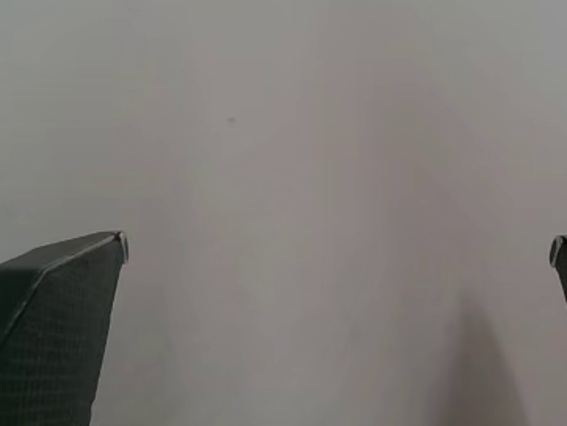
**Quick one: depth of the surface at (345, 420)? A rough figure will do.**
0.11 meters

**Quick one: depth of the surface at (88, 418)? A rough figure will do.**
0.09 meters

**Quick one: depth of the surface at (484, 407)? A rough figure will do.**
0.11 meters

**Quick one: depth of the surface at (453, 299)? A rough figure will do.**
0.12 meters

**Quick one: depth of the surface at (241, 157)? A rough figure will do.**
0.14 meters

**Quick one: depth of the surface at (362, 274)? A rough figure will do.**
0.12 meters

